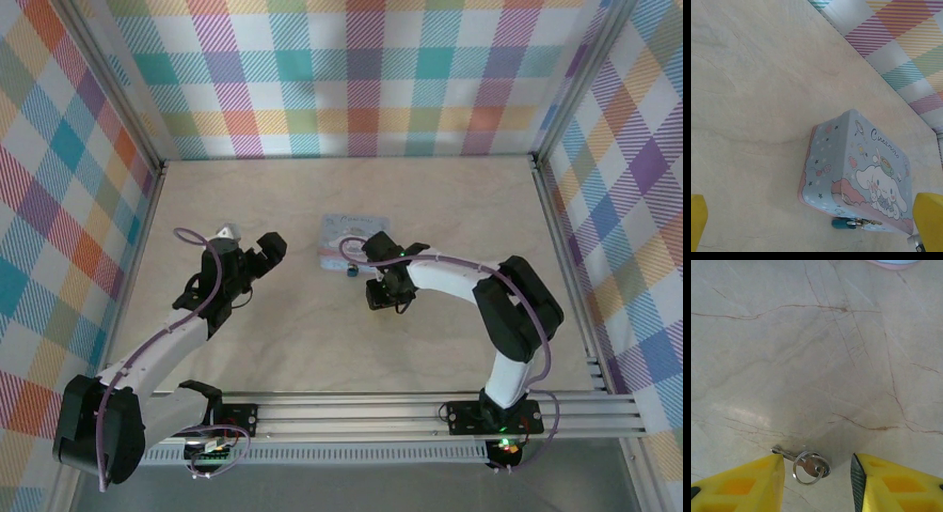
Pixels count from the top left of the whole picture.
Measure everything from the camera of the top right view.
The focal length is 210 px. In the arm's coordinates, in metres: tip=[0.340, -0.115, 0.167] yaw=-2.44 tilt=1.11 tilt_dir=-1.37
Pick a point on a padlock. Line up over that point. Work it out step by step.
Padlock: at (841, 223)
Spot straight below the gripper: (697, 214)
Offset right in the image ≈ 0.187 m
Offset up in the image ≈ -0.007 m
Image right, in the arm's axes = (cos(yaw), sin(yaw)) = (cos(-2.44), sin(-2.44)) = (-0.764, -0.645)
Image up, in the arm's axes = (-sin(yaw), cos(yaw)) = (0.645, -0.764)
Move = offset right × image right + offset up × image up = 0.187 × (-0.764, -0.645) + (-0.007) × (0.645, -0.764) = (-0.147, -0.115) m
Target = tip + move = (0.340, -0.115) + (-0.147, -0.115) = (0.193, -0.230) m
Length of the move = √((-0.147)² + (-0.115)²) = 0.187 m
Lined up before the move (within 0.02 m)? 0.187 ≥ 0.02, so no
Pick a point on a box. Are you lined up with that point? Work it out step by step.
Box: at (863, 173)
Spot straight below the gripper: (697, 214)
Offset right in the image ≈ 0.159 m
Offset up in the image ≈ 0.049 m
Image right, in the arm's axes = (cos(yaw), sin(yaw)) = (cos(-2.44), sin(-2.44)) = (-0.764, -0.645)
Image up, in the arm's axes = (-sin(yaw), cos(yaw)) = (0.645, -0.764)
Move = offset right × image right + offset up × image up = 0.159 × (-0.764, -0.645) + 0.049 × (0.645, -0.764) = (-0.090, -0.140) m
Target = tip + move = (0.340, -0.115) + (-0.090, -0.140) = (0.250, -0.255) m
Length of the move = √((-0.090)² + (-0.140)²) = 0.166 m
Lined up (within 0.02 m)? 0.166 ≥ 0.02, so no
